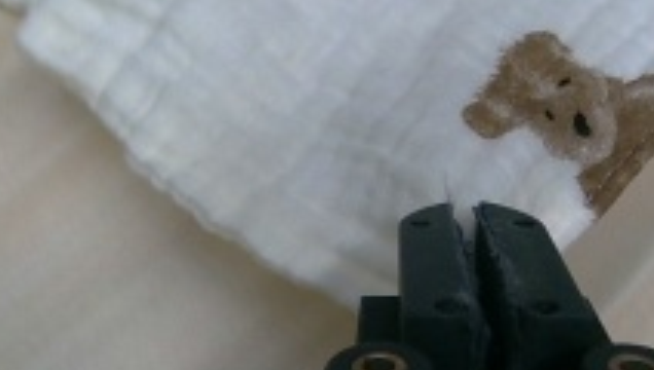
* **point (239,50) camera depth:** 17 centimeters
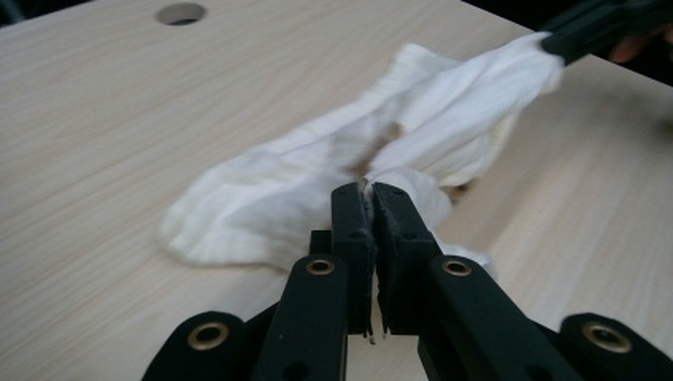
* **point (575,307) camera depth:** 19 centimeters
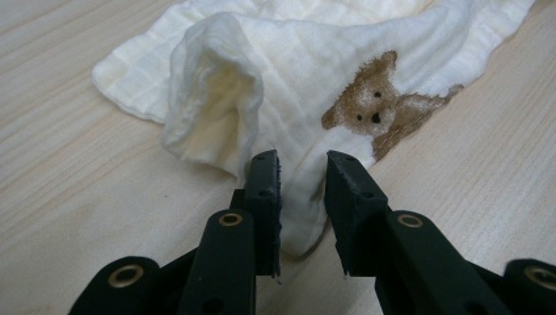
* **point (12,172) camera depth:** 12 centimeters
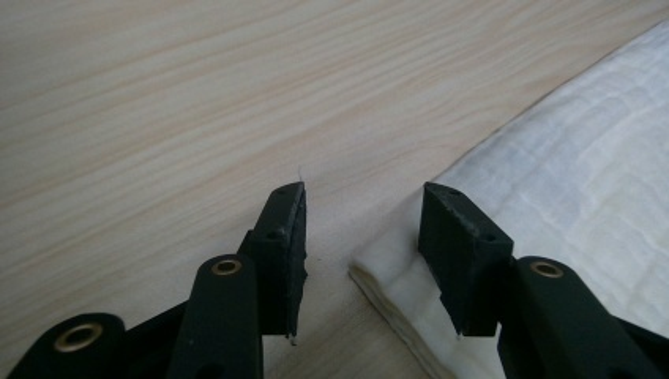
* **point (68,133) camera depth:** 14 centimeters
